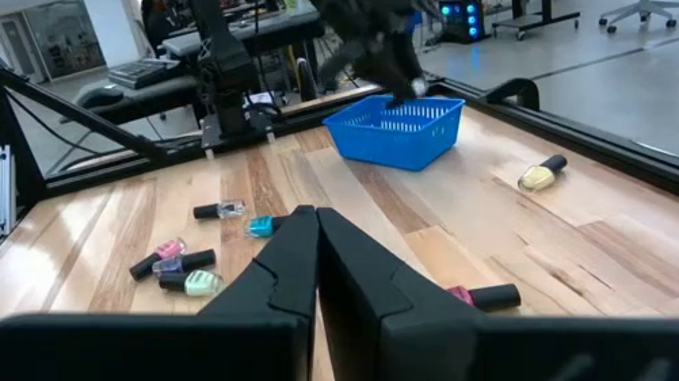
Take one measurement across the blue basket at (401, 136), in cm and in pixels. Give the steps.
Actual size ≈ 15.8 cm
Edges: (329, 131), (455, 135)
Apparent size = √((455 - 329)² + (135 - 131)²) = 126 px
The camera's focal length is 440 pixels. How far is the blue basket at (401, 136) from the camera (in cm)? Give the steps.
Distance from the camera = focal length × actual size / apparent size = 440 × 15.8 / 126 = 55.2 cm
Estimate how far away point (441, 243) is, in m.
0.388
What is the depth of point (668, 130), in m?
2.143
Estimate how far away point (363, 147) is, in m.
0.558
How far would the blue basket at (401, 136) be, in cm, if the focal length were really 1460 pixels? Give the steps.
Distance from the camera = focal length × actual size / apparent size = 1460 × 15.8 / 126 = 183.1 cm
